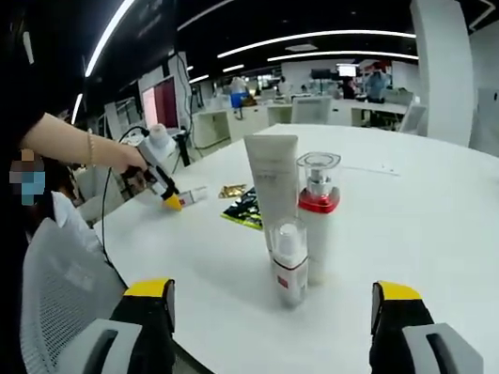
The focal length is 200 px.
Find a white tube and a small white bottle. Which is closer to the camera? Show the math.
White tube: pixel (271, 153), depth: about 20.0 cm
Small white bottle: pixel (289, 252), depth: about 17.1 cm
Depths: 17.1 < 20.0
Answer: small white bottle
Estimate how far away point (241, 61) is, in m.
4.842
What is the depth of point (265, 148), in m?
0.200
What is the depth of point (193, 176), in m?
0.647
